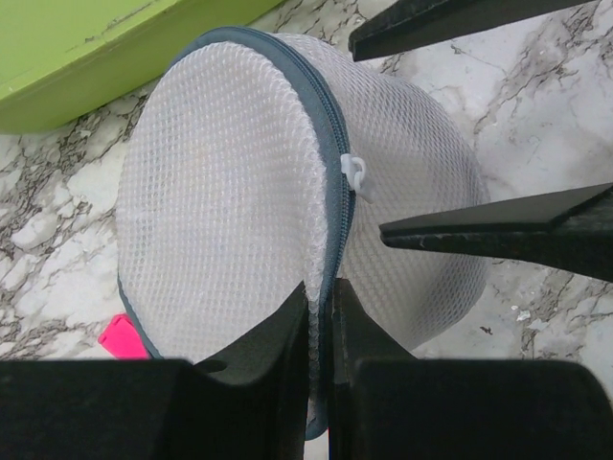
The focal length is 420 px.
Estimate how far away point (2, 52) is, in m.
0.33
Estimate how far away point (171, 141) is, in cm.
18.2
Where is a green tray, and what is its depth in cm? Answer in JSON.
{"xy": [30, 42], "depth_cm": 32.7}
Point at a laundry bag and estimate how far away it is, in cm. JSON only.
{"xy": [292, 149], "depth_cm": 12.7}
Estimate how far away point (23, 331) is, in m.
0.31
